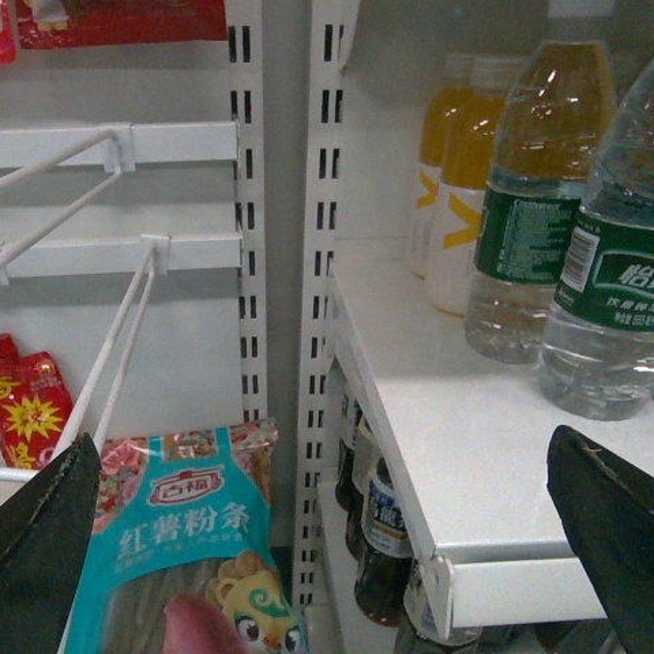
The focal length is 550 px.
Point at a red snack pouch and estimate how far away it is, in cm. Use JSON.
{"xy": [48, 23], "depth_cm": 38.4}
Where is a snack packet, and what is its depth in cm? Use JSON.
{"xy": [181, 579], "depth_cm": 44.7}
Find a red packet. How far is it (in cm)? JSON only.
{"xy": [23, 394], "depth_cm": 56.2}
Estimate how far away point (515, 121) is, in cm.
31.2
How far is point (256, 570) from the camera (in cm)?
45.6
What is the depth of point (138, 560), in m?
0.478
